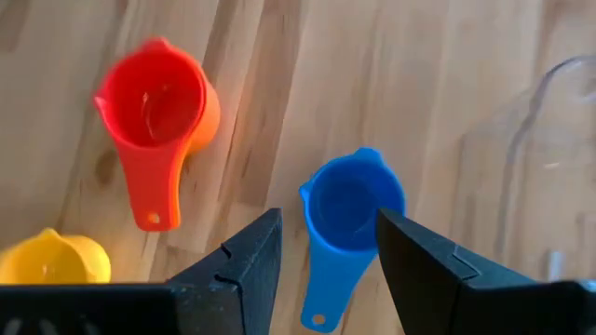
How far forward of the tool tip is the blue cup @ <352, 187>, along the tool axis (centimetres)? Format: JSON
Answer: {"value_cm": 15.2}
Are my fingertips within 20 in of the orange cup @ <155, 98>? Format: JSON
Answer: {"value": true}
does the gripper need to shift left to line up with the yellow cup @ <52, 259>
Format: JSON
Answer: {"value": true}
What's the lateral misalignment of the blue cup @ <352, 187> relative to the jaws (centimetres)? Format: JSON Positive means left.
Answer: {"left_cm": -3.3}
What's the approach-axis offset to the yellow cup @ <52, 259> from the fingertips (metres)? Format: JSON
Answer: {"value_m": 0.111}
